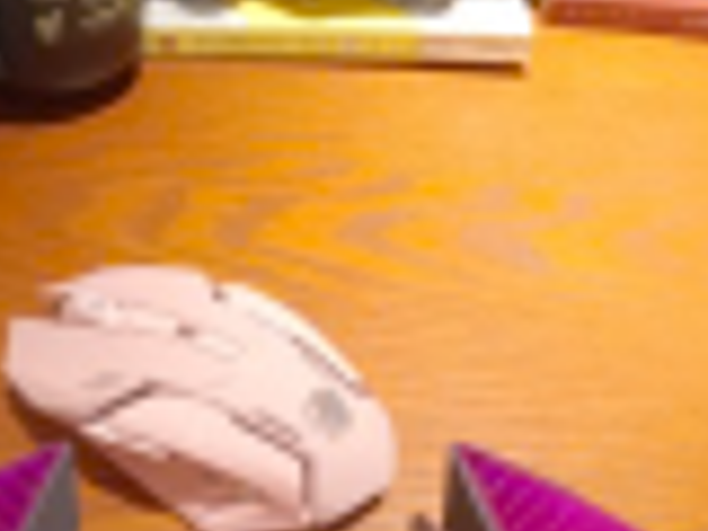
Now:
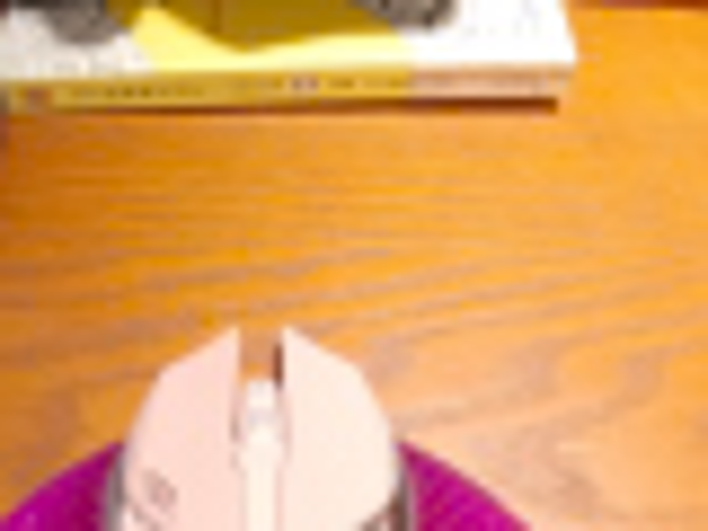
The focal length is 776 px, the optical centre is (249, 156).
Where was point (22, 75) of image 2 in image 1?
[159, 26]
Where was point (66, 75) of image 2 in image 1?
[190, 27]
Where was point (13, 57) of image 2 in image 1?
[153, 17]
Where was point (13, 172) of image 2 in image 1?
[145, 87]
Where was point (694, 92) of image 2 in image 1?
[630, 74]
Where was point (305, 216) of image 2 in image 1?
[345, 115]
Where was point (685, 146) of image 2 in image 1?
[619, 99]
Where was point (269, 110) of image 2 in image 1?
[325, 65]
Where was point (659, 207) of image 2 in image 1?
[595, 127]
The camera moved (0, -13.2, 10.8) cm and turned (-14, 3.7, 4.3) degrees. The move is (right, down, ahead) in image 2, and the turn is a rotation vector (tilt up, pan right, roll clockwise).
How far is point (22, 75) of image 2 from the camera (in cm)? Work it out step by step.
In image 1: (159, 26)
Lens distortion: too large to triangulate
Depth by eye ≈ 27.3 cm
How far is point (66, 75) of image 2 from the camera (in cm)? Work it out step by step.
In image 1: (190, 27)
Lens distortion: small
Without the rotation = (190, 27) rotated by (14, -3.7, -4.3) degrees = (115, -175)
Shift in y = -175 - 75 = -250 px
Pixels from centre = -175 - 156 = -331 px
Depth = (focal length * move down - pixels from centre * move ahead) / shift = (776 * (-13.2) - (-331) * 10.8) / (-250) = (-10243.2 - (-3574.8)) / (-250) = -6668.4 / (-250) = 26.7 cm
